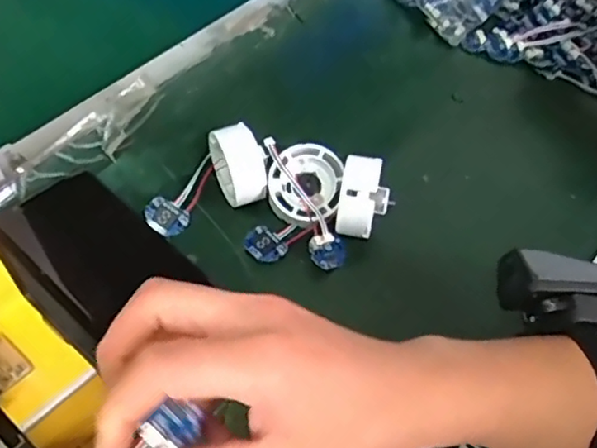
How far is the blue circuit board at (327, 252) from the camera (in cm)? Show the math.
Edge pixels: (329, 232), (328, 271)
True size ≈ 2.7 cm
Size in the image = √((329 - 328)² + (271 - 232)²) = 39 px
Focal length ≈ 610 px
Distance from the camera = focal length · true size / size in the image = 610 · 2.7 / 39 = 42.2 cm
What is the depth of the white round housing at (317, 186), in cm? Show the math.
Edge pixels: (304, 143), (304, 227)
True size ≈ 5.8 cm
Size in the image = 227 - 143 = 84 px
Distance from the camera = focal length · true size / size in the image = 610 · 5.8 / 84 = 42.1 cm
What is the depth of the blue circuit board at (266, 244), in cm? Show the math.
Edge pixels: (248, 232), (281, 259)
True size ≈ 2.9 cm
Size in the image = √((281 - 248)² + (259 - 232)²) = 43 px
Distance from the camera = focal length · true size / size in the image = 610 · 2.9 / 43 = 41.1 cm
